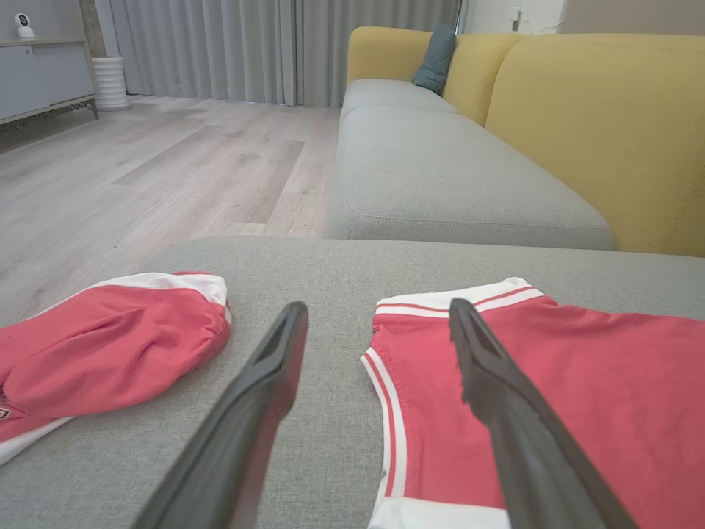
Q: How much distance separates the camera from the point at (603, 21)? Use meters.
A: 1.249 m
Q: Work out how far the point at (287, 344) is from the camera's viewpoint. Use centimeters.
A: 8.8 cm
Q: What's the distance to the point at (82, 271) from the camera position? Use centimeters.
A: 104.3 cm
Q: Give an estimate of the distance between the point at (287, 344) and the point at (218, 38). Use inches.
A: 157.3 in
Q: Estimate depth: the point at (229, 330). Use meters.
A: 0.311 m
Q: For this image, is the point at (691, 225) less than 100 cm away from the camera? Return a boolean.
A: true
